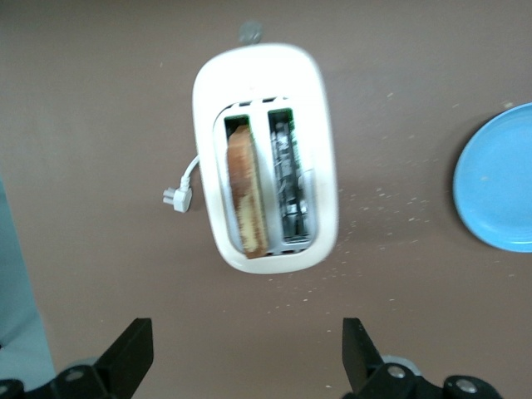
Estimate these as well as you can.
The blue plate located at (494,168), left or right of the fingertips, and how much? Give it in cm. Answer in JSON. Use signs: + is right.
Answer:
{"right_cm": 31.6}
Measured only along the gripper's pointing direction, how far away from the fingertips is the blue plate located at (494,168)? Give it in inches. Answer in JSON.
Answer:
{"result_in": 10.9}
